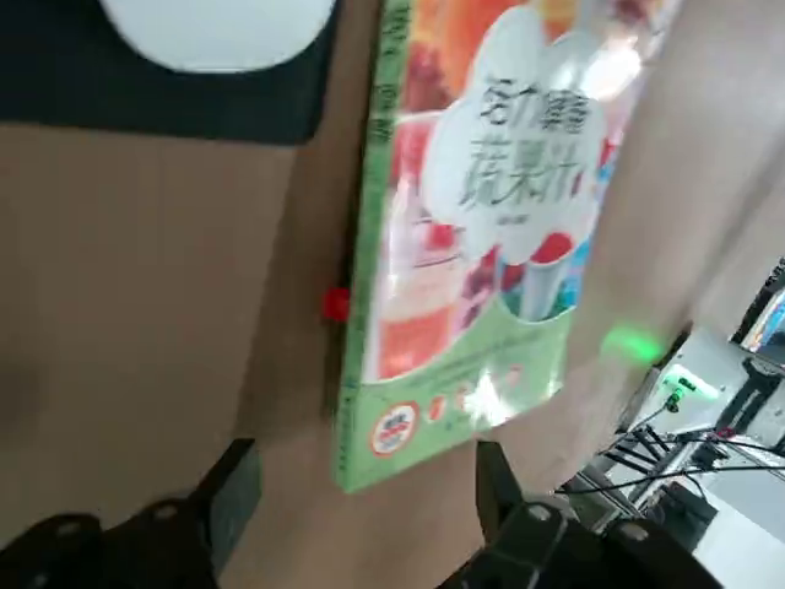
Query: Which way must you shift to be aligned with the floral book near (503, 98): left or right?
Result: right
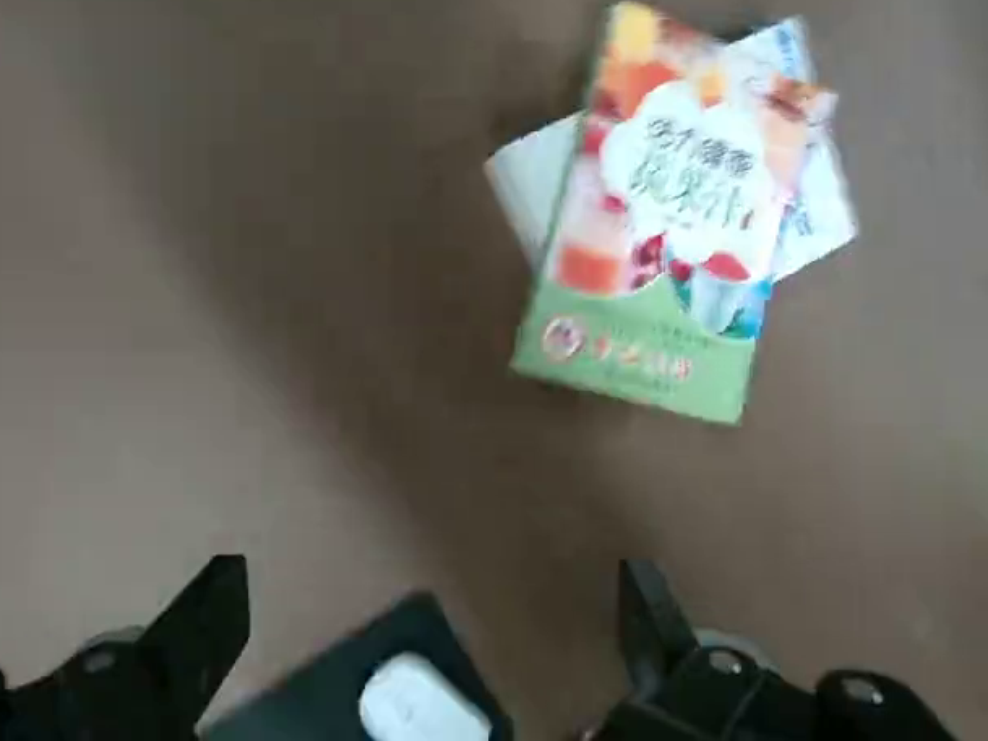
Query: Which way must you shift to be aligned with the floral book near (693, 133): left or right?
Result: right
